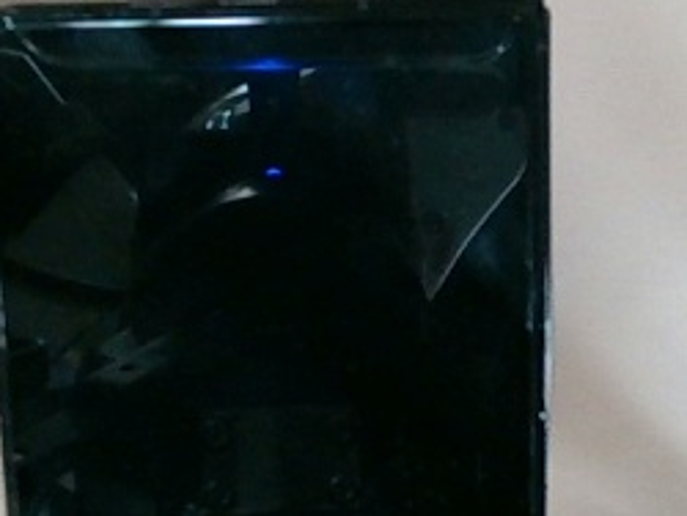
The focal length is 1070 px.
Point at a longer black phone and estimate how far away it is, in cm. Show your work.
Location: (265, 212)
Endpoints: (1, 414), (543, 409)
Size in pixels = √((543 - 1)² + (414 - 409)²) = 542 px
Actual size ≈ 6.8 cm
Distance from the camera = focal length × actual size / size in pixels = 1070 × 6.8 / 542 = 13.4 cm
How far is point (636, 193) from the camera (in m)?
0.356
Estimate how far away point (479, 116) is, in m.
0.128
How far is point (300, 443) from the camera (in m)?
0.135
